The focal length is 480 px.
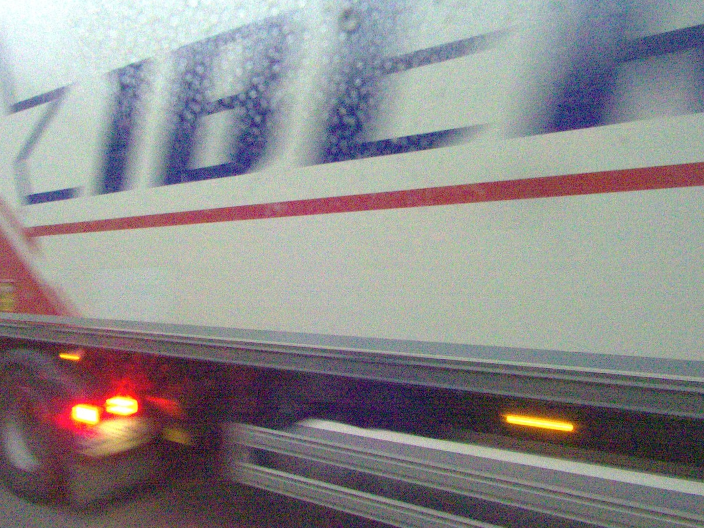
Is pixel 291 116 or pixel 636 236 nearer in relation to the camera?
pixel 636 236

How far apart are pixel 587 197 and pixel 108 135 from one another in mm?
2649

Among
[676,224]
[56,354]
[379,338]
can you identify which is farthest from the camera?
[56,354]

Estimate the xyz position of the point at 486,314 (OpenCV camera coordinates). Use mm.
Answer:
(511, 187, 1876)

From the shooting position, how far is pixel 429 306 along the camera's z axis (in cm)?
198

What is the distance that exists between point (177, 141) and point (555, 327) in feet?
6.80

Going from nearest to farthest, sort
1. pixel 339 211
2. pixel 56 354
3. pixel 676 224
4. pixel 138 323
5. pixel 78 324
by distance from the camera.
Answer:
pixel 676 224
pixel 339 211
pixel 138 323
pixel 78 324
pixel 56 354

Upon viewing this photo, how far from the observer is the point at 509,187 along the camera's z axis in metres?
1.88

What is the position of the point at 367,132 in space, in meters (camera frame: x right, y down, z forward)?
(0.06, -0.55, 2.12)

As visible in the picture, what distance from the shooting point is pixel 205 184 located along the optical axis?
255 cm

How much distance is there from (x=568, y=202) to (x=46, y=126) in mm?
3303

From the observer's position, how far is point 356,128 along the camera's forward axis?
84.0 inches

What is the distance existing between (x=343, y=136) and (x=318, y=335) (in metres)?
0.86

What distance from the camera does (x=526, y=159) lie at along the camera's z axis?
6.12ft

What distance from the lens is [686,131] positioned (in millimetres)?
1625

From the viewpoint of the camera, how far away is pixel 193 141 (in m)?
2.57

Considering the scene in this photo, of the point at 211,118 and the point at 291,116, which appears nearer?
the point at 291,116

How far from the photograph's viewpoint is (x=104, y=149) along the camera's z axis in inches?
115

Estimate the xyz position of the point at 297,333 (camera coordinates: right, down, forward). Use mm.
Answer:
(-250, 307, 2172)

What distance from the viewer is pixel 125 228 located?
2815 millimetres

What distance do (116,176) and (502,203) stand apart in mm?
2262

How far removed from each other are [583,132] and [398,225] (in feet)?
2.43

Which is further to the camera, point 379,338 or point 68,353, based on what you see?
point 68,353
